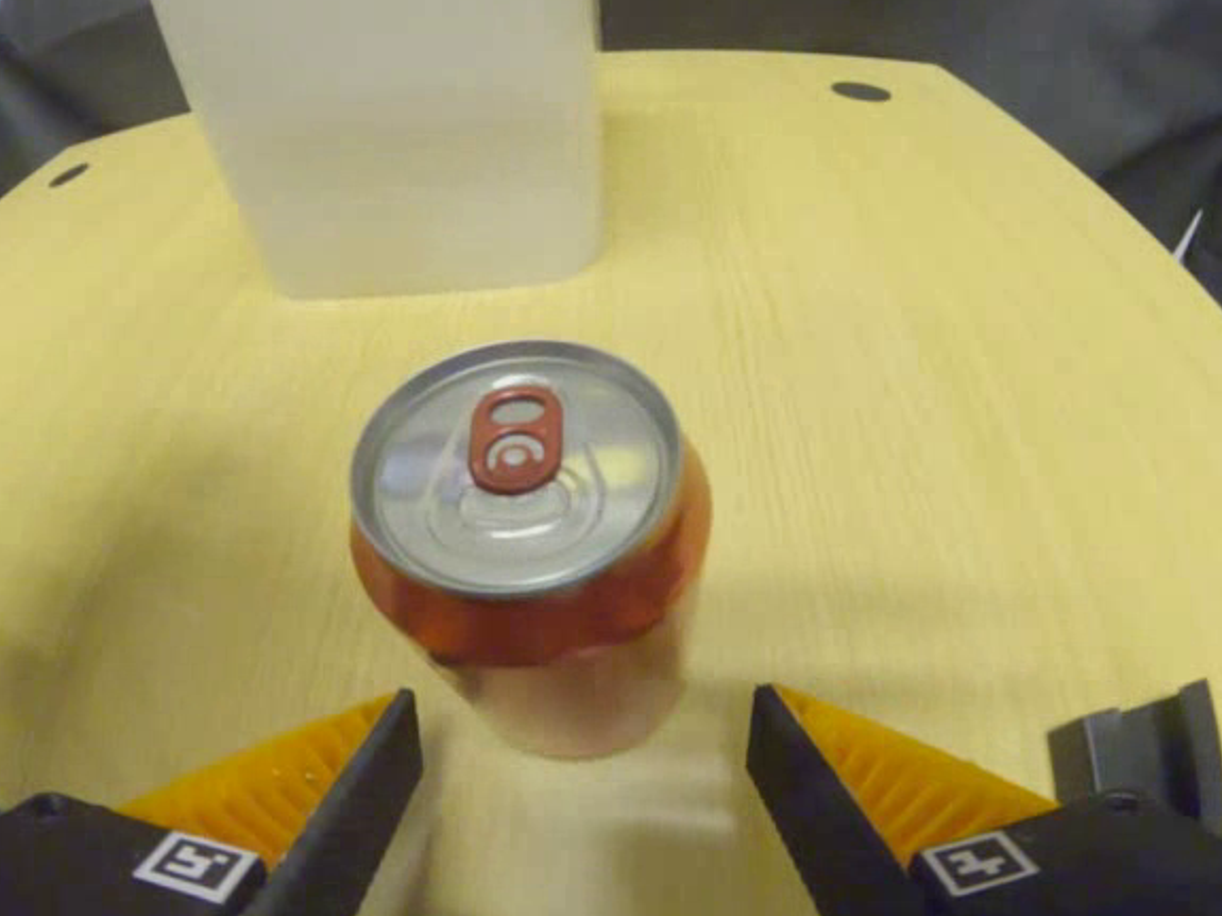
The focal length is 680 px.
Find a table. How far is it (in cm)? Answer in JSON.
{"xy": [1023, 434], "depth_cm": 23.1}
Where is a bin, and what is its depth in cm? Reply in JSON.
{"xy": [377, 9], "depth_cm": 21.1}
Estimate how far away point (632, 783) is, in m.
0.161
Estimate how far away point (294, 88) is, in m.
0.237
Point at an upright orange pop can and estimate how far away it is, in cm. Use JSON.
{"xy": [532, 540], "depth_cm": 10.2}
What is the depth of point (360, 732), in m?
0.125
